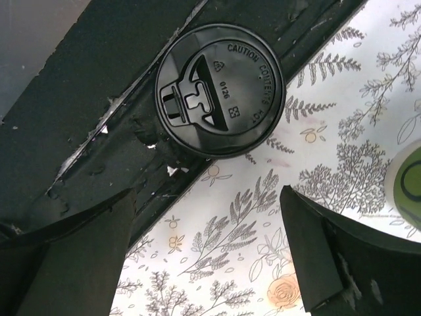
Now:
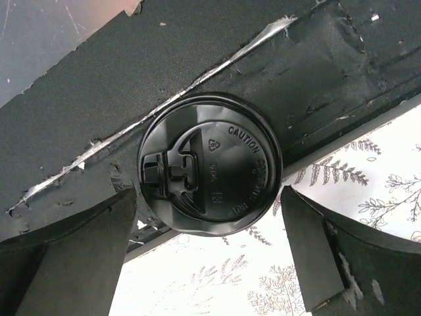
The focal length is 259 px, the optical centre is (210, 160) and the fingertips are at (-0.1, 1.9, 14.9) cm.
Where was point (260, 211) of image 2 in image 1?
[275, 112]
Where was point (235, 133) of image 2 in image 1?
[234, 49]
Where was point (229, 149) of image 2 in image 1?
[233, 65]
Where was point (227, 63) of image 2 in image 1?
out of view
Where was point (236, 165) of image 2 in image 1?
[242, 77]
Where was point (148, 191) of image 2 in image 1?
[172, 123]
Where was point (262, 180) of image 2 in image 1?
[269, 84]
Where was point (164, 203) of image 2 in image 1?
[189, 128]
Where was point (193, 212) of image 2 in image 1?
[216, 132]
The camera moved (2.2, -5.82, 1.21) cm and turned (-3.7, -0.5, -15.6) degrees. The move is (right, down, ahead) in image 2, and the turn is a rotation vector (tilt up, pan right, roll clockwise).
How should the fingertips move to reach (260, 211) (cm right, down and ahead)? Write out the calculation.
In image 1: (275, 112)
Lens distortion: small
With the camera's turn undone = (275, 112) rotated by (3.7, 0.5, 15.6) degrees = (291, 115)
Disparity in y = 115 - 211 = -96 px
Pixels from centre = 115 - 160 = -45 px
Depth = (focal length · move down - pixels from centre · move ahead) / disparity = (259 · (-5.82) - (-45) · 1.21) / (-96) = (-1507.38 - (-54.45)) / (-96) = -1452.93 / (-96) = 15.1 cm
Right of the camera = (x - centre x) · depth / focal length = (260 - 210) · 15.1 / 259 = 2.9 cm
Down from the camera = (y - centre y) · depth / focal length = (211 - 160) · 15.1 / 259 = 3.0 cm
From the fingertips = (right, down, depth) - fingertips = (2.9, 3.0, 15.1) - (-0.1, 1.9, 14.9) = (3.0, 1.1, 0.2) cm
Between the fingers? maybe
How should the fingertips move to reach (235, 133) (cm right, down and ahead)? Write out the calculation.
In image 1: (234, 49)
Lens distortion: small
With the camera's turn undone = (234, 49) rotated by (3.7, 0.5, 15.6) degrees = (269, 40)
Disparity in y = 40 - 133 = -93 px
Pixels from centre = 40 - 160 = -120 px
Depth = (focal length · move down - pixels from centre · move ahead) / disparity = (259 · (-5.82) - (-120) · 1.21) / (-93) = (-1507.38 - (-145.2)) / (-93) = -1362.18 / (-93) = 14.6 cm
Right of the camera = (x - centre x) · depth / focal length = (235 - 210) · 14.6 / 259 = 1.4 cm
Down from the camera = (y - centre y) · depth / focal length = (133 - 160) · 14.6 / 259 = -1.5 cm
From the fingertips = (right, down, depth) - fingertips = (1.4, -1.5, 14.6) - (-0.1, 1.9, 14.9) = (1.5, -3.4, -0.3) cm
Between the fingers? no
